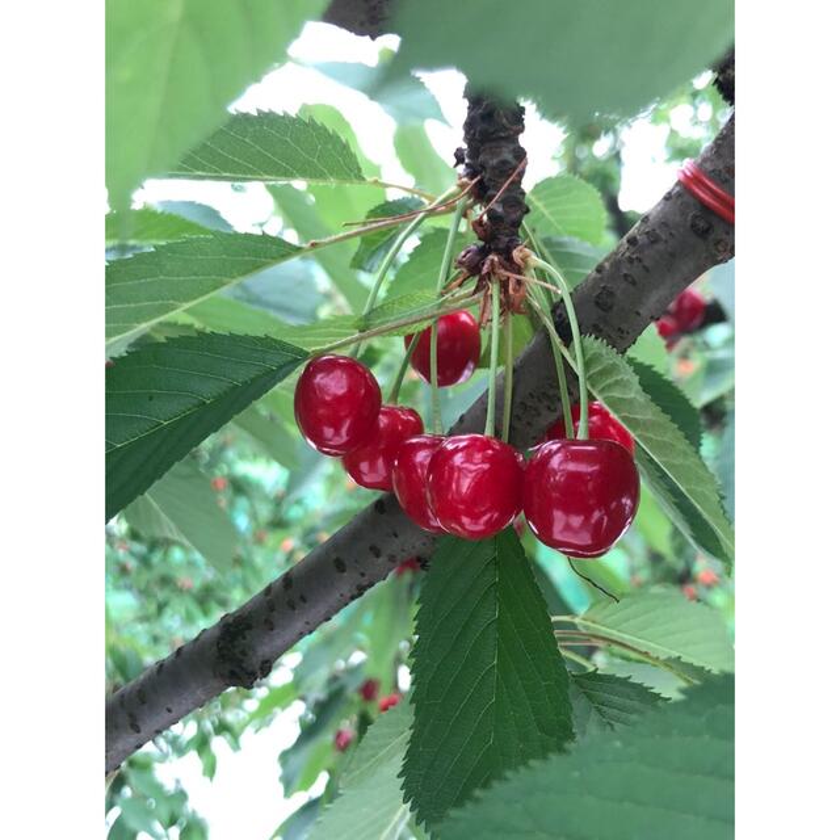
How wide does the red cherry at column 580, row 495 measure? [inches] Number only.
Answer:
1.0
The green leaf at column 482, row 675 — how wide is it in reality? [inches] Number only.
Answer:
1.3
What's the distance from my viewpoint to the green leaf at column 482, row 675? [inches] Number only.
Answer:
13.0
